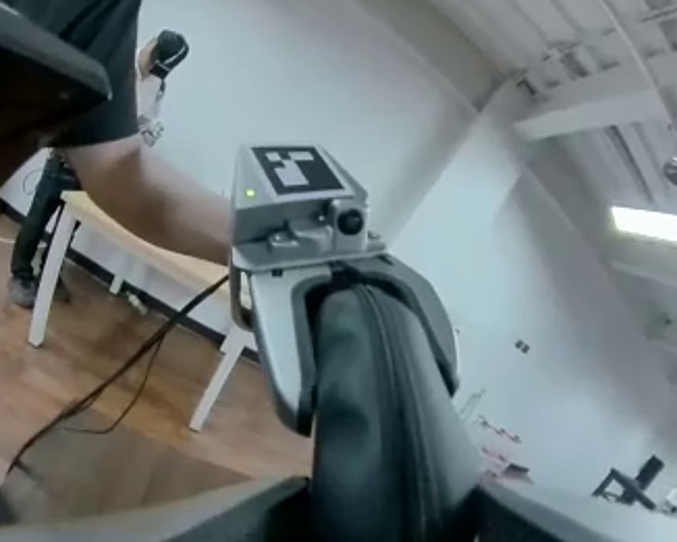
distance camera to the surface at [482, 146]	2.1m.
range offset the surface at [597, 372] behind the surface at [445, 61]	0.8m.
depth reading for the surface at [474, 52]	2.1m.
